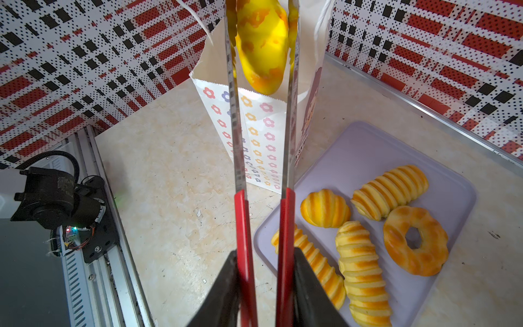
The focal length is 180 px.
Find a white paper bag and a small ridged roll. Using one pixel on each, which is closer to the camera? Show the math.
White paper bag: at (262, 109), depth ~ 18.9 cm
Small ridged roll: at (396, 187), depth ~ 33.8 cm
Comparison: 18.9 < 33.8
Closer: white paper bag
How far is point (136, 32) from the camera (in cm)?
52.8
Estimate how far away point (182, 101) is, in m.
0.587
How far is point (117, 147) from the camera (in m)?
0.535
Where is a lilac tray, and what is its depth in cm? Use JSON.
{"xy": [365, 152], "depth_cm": 42.0}
